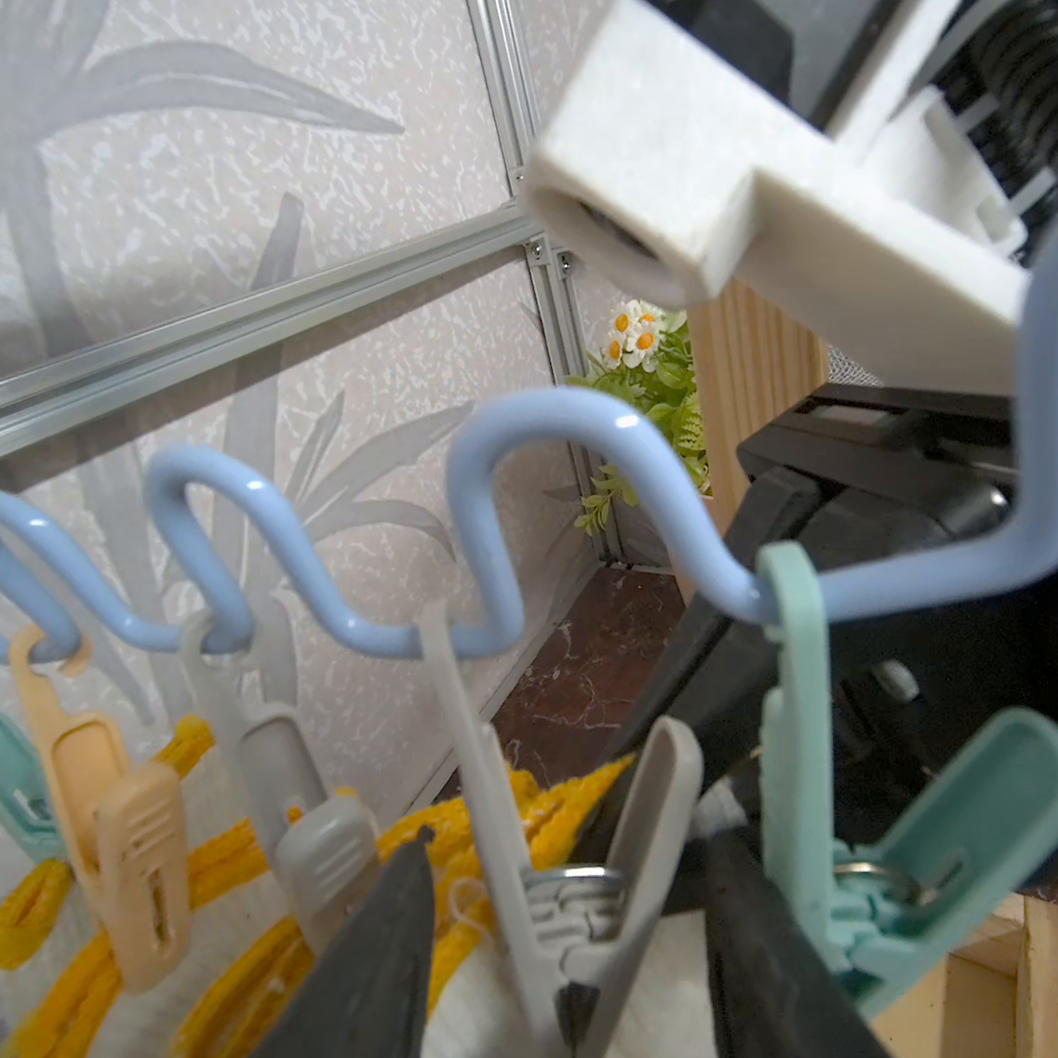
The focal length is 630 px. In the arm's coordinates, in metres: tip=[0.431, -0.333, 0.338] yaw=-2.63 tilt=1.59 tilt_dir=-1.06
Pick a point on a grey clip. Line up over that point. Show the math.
Grey clip: pixel (574, 916)
Spot straight below the gripper: (569, 869)
Error right in the image ≈ -0.001 m
Error up in the image ≈ -0.003 m
Image right, in the arm's axes = (cos(yaw), sin(yaw)) = (cos(-2.63), sin(-2.63)) = (-0.872, -0.490)
Image up, in the arm's axes = (-sin(yaw), cos(yaw)) = (0.490, -0.872)
Move = error right · image right + error up · image up = -0.001 · (-0.872, -0.490) + (-0.003) · (0.490, -0.872) = (-0.001, 0.003) m
Target = tip + move = (0.431, -0.333) + (-0.001, 0.003) = (0.430, -0.330) m
Length of the move = √((-0.001)² + 0.003²) = 0.003 m
Lined up before the move (within 0.02 m)? 0.003 < 0.02, so yes
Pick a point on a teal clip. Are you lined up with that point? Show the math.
Teal clip: pixel (890, 900)
Spot straight below the gripper: (569, 869)
Error right in the image ≈ 0.044 m
Error up in the image ≈ -0.007 m
Image right, in the arm's axes = (cos(yaw), sin(yaw)) = (cos(-2.63), sin(-2.63)) = (-0.872, -0.490)
Image up, in the arm's axes = (-sin(yaw), cos(yaw)) = (0.490, -0.872)
Move = error right · image right + error up · image up = 0.044 · (-0.872, -0.490) + (-0.007) · (0.490, -0.872) = (-0.042, -0.015) m
Target = tip + move = (0.431, -0.333) + (-0.042, -0.015) = (0.389, -0.348) m
Length of the move = √((-0.042)² + (-0.015)²) = 0.045 m
Lined up (within 0.02 m)? 0.045 ≥ 0.02, so no
